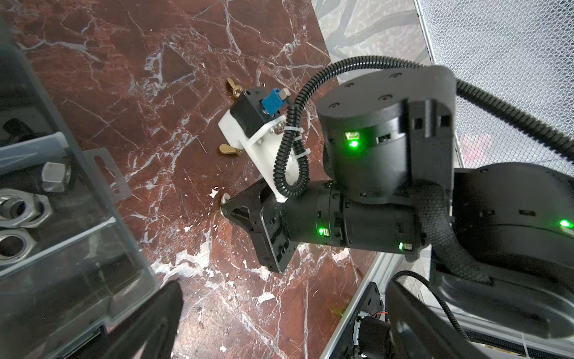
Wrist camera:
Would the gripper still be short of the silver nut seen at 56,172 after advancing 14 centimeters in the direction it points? No.
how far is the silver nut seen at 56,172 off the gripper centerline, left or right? 18 centimeters to the left.
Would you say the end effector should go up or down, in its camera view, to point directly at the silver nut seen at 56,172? Up.
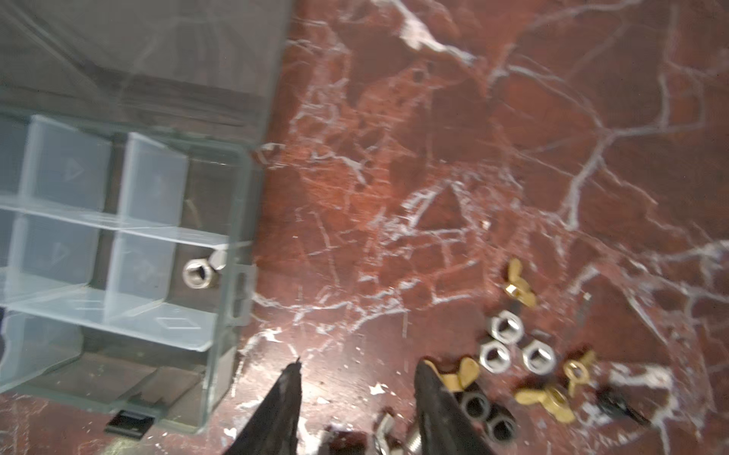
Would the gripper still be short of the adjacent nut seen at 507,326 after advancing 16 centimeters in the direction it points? No.
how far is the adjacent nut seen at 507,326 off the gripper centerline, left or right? 13 centimeters to the right.
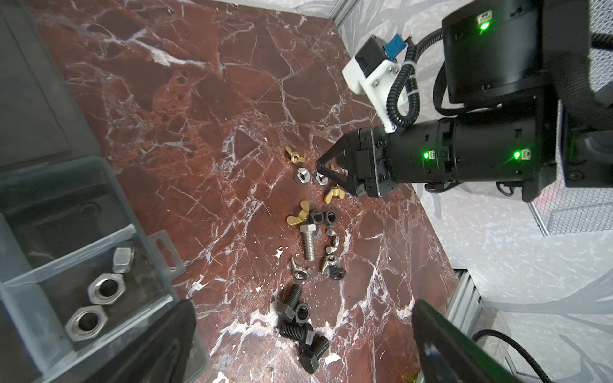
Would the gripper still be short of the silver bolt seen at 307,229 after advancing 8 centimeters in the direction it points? Yes.
